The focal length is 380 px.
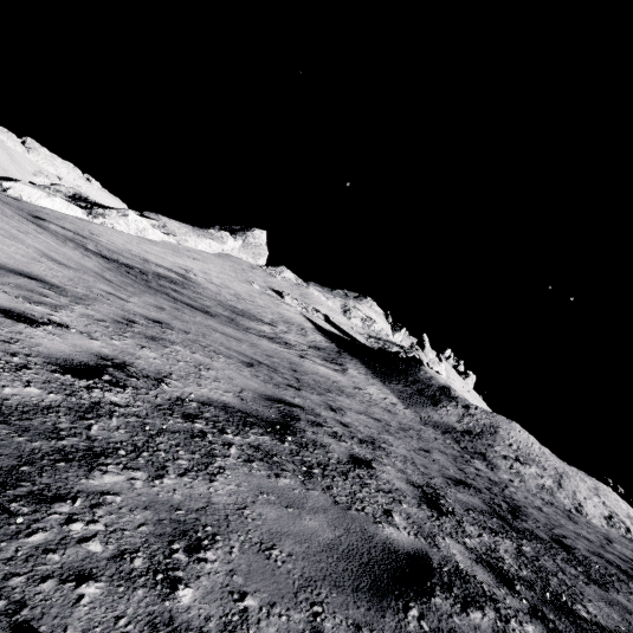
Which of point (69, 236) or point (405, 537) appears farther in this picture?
point (69, 236)

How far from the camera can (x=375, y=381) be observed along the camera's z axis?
921 inches

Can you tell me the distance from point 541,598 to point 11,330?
5.24 metres

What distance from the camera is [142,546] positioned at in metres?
1.65

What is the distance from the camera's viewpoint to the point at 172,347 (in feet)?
19.2

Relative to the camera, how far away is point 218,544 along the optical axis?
1877 millimetres

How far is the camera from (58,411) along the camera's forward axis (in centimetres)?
258

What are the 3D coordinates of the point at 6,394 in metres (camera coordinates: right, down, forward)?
(-1.96, 0.51, 2.46)

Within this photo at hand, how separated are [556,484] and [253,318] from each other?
1926 cm

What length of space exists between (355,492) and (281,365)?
8.80 m

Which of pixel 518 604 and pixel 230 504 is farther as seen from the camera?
pixel 518 604

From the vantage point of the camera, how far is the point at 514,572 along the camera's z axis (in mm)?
3485

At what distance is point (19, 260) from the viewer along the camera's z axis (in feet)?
18.9

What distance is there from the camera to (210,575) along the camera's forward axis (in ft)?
5.38

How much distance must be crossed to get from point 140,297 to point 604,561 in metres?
10.8

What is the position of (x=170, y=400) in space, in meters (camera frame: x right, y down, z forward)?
(-1.45, 0.86, 3.81)

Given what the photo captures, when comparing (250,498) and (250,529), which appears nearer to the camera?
(250,529)

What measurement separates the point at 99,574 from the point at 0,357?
2182 mm

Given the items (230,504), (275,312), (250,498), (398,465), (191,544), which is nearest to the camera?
(191,544)

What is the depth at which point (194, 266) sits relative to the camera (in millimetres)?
30684

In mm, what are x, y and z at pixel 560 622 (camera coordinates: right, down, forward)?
(1944, 2446, 2782)

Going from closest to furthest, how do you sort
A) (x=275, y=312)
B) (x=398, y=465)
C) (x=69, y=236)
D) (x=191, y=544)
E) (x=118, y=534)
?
(x=118, y=534) → (x=191, y=544) → (x=398, y=465) → (x=69, y=236) → (x=275, y=312)

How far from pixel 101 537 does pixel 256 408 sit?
11.3ft
